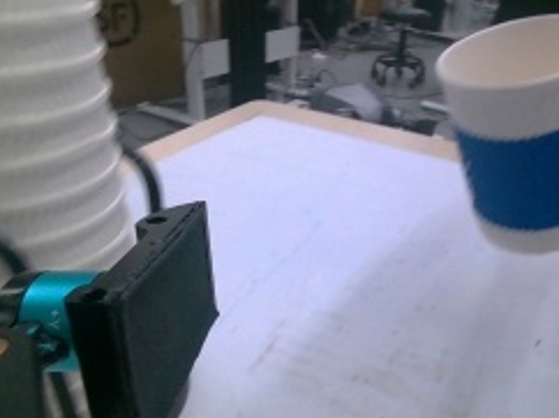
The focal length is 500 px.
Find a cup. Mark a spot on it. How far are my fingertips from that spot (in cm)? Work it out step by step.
Where the fingertips would meet: pixel (389, 261), depth ≈ 11.4 cm
Cup: pixel (507, 61), depth ≈ 24.2 cm
Forward = object depth - fingertip depth = 24.2 - 11.4 = 12.8 cm
Right of the fingertips ≈ 6.8 cm
Down from the fingertips ≈ -8.8 cm
Straight-line distance = √(forward² + right² + down²) = √(12.8² + 6.8² + (-8.8)²) = 17.0 cm
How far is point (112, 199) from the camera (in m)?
0.199
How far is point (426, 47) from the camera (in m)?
3.879
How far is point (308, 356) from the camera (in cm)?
29.8
